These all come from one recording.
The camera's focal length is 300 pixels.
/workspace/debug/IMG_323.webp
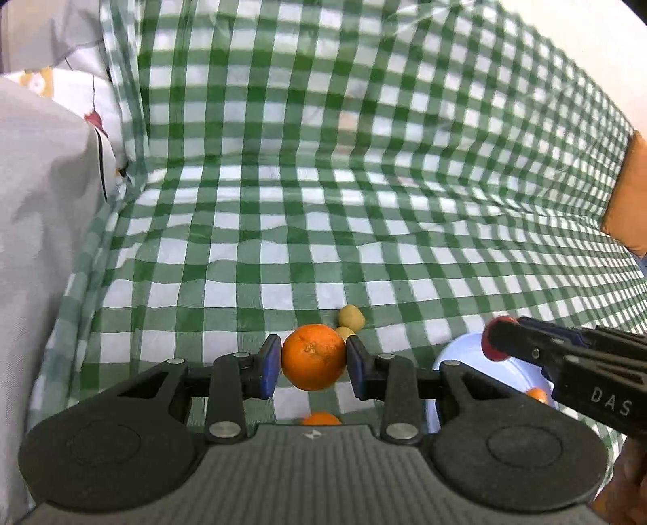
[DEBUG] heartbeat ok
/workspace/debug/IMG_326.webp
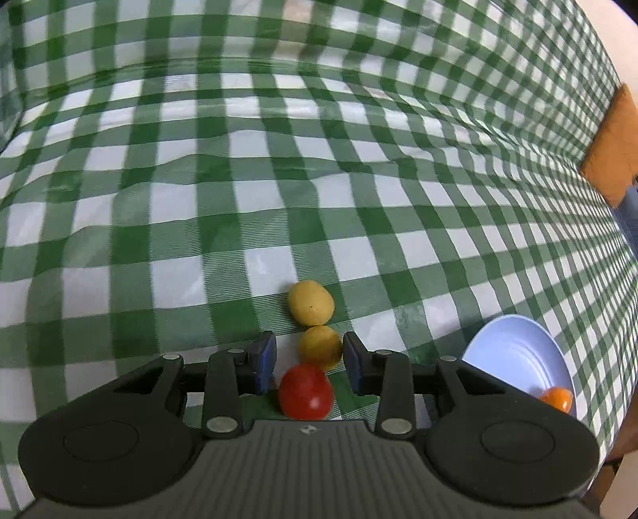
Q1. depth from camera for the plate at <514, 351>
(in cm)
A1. 21.1 centimetres

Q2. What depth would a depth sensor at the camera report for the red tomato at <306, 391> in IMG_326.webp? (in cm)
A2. 13.3 centimetres

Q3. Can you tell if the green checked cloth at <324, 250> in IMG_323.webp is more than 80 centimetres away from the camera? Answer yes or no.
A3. no

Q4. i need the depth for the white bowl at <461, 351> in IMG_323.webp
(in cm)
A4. 29.9 centimetres

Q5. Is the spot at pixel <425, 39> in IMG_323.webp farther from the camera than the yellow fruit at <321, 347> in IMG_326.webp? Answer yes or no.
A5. yes

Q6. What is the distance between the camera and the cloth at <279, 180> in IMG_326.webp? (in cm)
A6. 22.2 centimetres

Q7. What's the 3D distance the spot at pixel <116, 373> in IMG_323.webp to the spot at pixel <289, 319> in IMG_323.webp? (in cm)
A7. 18.2 centimetres

